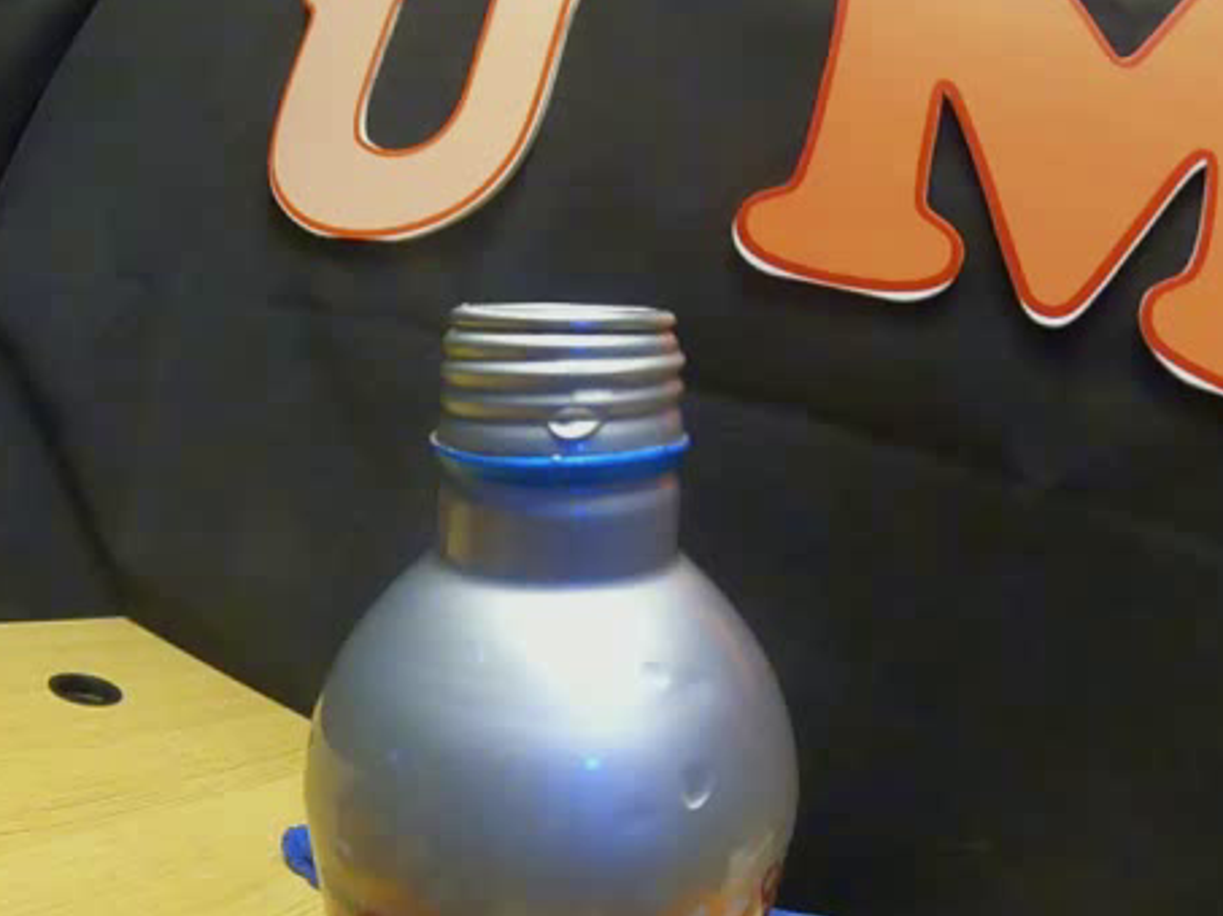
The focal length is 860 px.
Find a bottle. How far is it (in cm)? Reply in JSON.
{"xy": [557, 787], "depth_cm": 8.1}
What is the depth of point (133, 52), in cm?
63.2
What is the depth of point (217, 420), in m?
0.61
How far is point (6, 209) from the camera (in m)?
0.67
